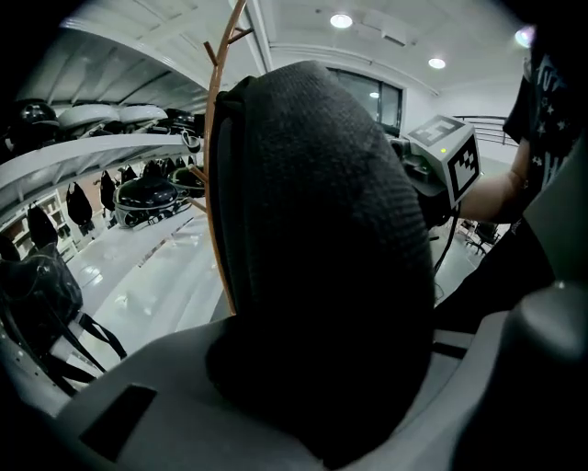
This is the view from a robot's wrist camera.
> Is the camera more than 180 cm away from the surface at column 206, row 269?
No.
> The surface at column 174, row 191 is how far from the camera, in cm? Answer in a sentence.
Relative to the camera, the surface at column 174, row 191 sits at a depth of 66 cm.
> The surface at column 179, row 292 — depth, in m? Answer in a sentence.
The camera is separated from the surface at column 179, row 292 by 0.68 m.
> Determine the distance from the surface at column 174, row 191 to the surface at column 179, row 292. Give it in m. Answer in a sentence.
The direct distance between the surface at column 174, row 191 and the surface at column 179, row 292 works out to 0.61 m.
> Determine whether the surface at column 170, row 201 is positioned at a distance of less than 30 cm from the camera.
No.
